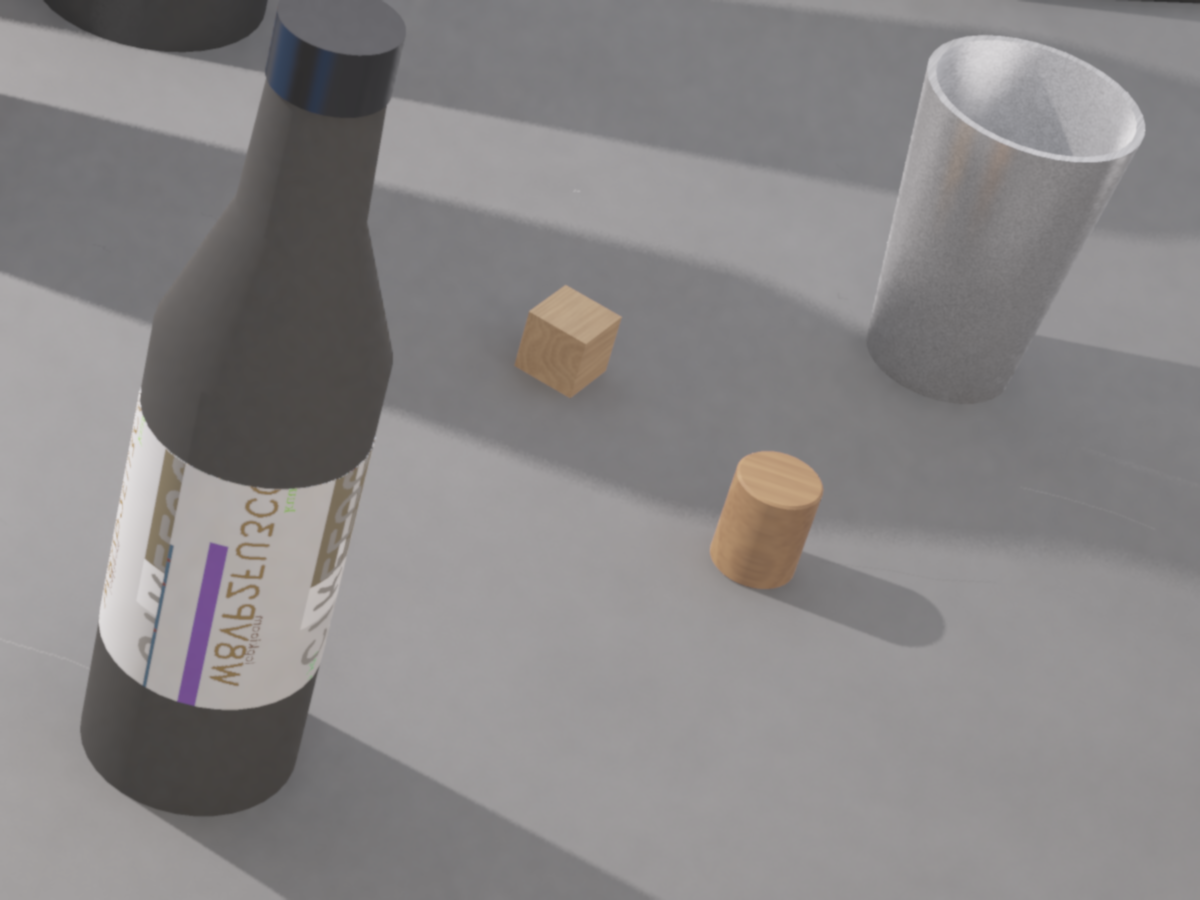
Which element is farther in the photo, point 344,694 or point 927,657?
point 927,657

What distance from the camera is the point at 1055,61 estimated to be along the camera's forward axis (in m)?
1.03

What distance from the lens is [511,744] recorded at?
33.89 inches

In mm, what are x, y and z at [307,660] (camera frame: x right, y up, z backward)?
(-77, -55, -794)

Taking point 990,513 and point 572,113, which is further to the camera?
point 572,113

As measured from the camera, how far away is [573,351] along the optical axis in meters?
0.99

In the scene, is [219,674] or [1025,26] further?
[1025,26]

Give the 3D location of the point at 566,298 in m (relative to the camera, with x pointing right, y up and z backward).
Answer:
(-0.011, 0.050, -1.000)

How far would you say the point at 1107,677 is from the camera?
948 mm

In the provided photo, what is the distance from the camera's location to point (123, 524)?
773 mm

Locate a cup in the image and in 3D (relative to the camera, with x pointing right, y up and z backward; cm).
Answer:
(994, 210), at (12.9, 7.8, -98.9)

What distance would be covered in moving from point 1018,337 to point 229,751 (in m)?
0.35

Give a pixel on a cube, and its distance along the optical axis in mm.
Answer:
(567, 341), 986 mm

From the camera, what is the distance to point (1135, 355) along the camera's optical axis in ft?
3.60

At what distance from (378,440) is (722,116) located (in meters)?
0.27

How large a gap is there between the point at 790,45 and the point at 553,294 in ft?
0.85

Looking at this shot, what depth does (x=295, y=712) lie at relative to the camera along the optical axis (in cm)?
80.6

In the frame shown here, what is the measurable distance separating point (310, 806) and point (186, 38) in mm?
379

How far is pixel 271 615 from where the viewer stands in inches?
30.31
